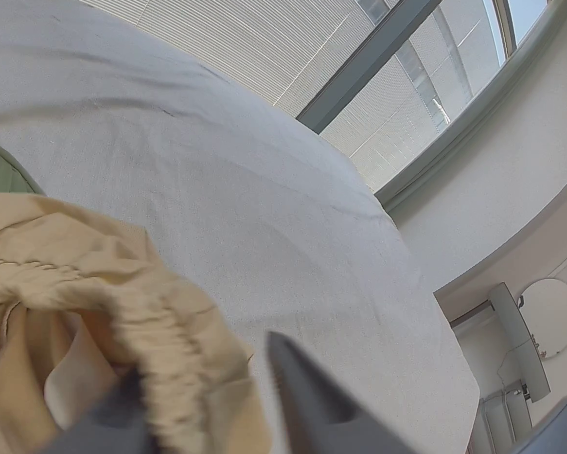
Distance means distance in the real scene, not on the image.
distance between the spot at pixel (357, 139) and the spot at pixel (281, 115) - 723 mm
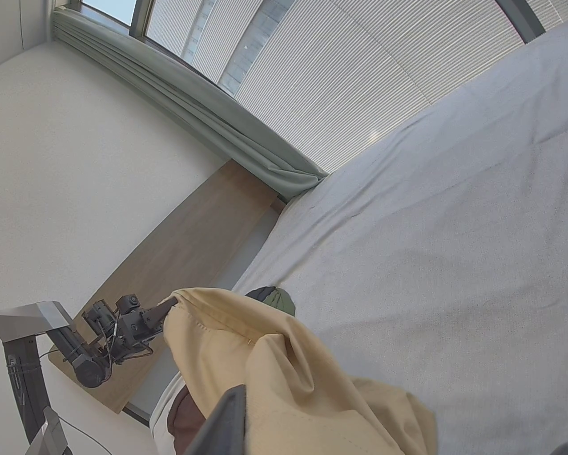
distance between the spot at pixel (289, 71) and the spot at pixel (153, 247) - 1120 mm
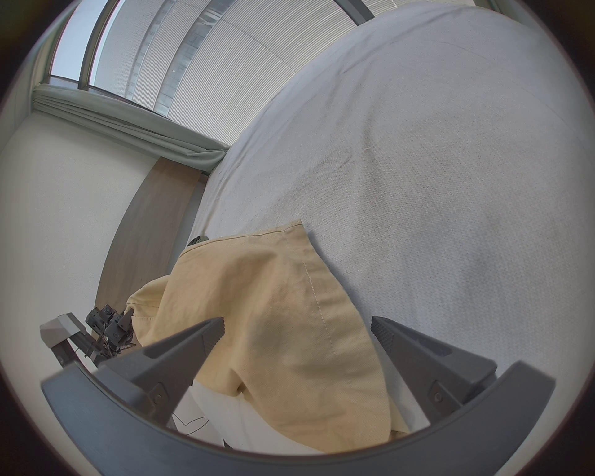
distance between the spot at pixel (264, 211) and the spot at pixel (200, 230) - 533 mm
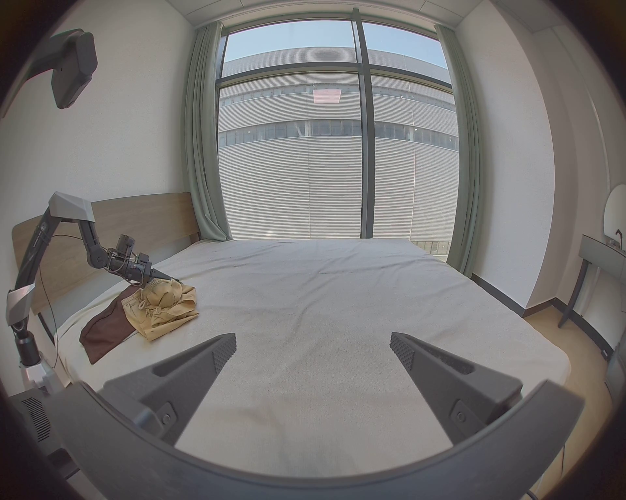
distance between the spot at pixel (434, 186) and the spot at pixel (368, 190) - 669 mm
